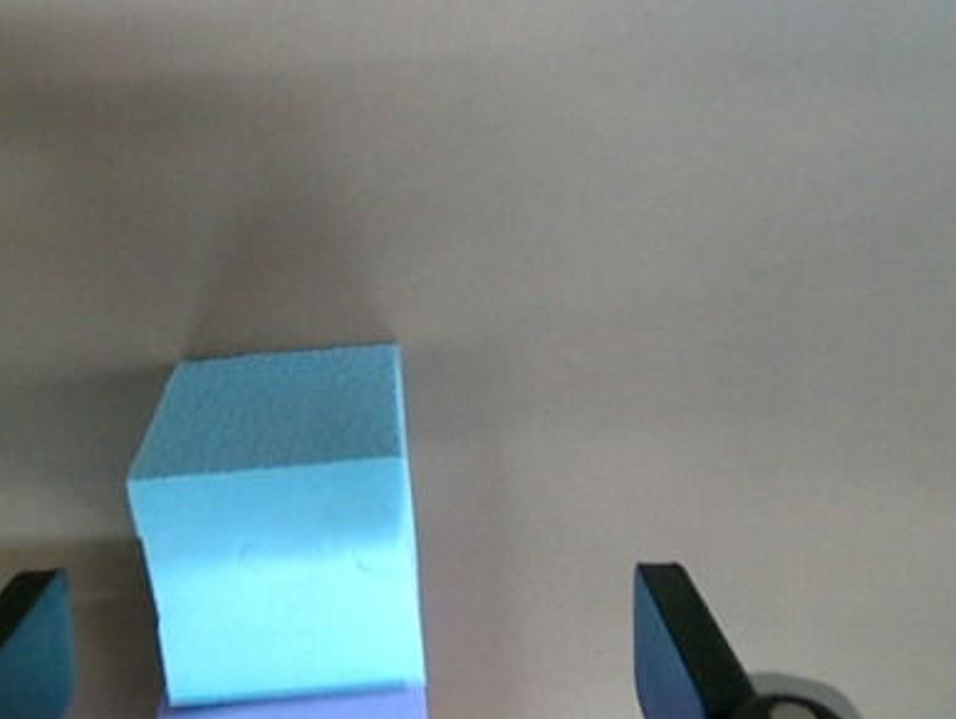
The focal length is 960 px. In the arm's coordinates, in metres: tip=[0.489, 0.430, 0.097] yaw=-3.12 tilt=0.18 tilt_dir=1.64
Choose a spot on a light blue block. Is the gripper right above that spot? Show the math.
Light blue block: pixel (286, 556)
Going straight down, the gripper lands at: (362, 455)
Error right in the picture ~ -0.017 m
Error up in the picture ~ -0.022 m
Picture right, in the arm's axes = (cos(yaw), sin(yaw)) = (cos(-3.12), sin(-3.12)) = (-1.000, -0.022)
Picture up, in the arm's axes = (-sin(yaw), cos(yaw)) = (0.022, -1.000)
Move = error right * picture right + error up * picture up = -0.017 * (-1.000, -0.022) + (-0.022) * (0.022, -1.000) = (0.017, 0.022) m
Target = tip + move = (0.489, 0.430) + (0.017, 0.022) = (0.506, 0.452) m
Length of the move = sqrt(0.017**2 + 0.022**2) = 0.028 m
Lined up (within 0.02 m)? 0.028 >= 0.02, so no
